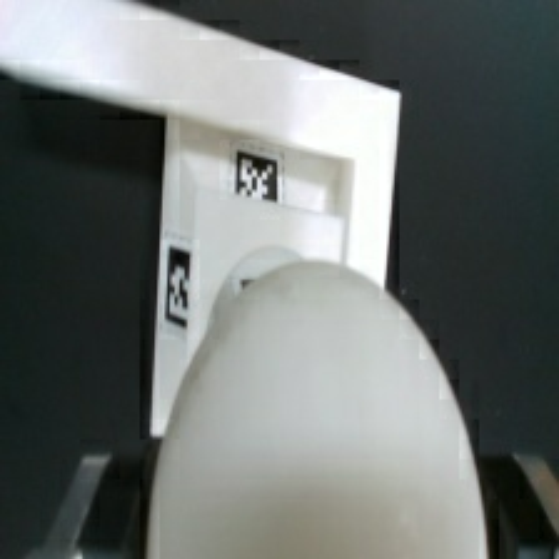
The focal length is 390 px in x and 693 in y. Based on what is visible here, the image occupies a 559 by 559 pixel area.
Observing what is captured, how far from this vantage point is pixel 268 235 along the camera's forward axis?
0.474ft

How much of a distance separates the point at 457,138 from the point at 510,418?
0.106 meters

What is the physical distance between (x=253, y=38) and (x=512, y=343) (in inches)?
7.36

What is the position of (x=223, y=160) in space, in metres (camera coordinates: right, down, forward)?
(-0.028, -0.030, 0.185)

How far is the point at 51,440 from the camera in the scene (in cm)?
19.4

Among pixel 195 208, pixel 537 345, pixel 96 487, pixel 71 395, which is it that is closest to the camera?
pixel 96 487

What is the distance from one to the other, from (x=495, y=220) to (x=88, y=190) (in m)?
0.224

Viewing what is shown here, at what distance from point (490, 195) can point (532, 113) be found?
1.52 inches

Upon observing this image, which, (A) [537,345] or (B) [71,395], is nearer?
(B) [71,395]

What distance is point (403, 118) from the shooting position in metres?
0.219

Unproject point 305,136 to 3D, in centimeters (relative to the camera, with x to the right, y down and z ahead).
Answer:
(1.0, -3.5, 17.8)

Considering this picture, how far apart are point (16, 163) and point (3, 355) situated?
0.168ft

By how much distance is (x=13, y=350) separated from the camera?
0.613 feet

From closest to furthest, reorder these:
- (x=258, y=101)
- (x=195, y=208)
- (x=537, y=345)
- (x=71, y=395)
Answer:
1. (x=195, y=208)
2. (x=258, y=101)
3. (x=71, y=395)
4. (x=537, y=345)

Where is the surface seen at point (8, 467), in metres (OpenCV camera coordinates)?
(-0.133, 0.053, 0.191)

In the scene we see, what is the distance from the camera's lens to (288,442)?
63mm

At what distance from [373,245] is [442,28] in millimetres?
88

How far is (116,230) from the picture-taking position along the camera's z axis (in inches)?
7.57

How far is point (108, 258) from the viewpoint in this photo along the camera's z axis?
19.2 centimetres

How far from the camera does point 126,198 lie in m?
0.192

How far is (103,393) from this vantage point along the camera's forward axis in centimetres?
19.7

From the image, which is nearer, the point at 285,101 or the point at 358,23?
the point at 285,101
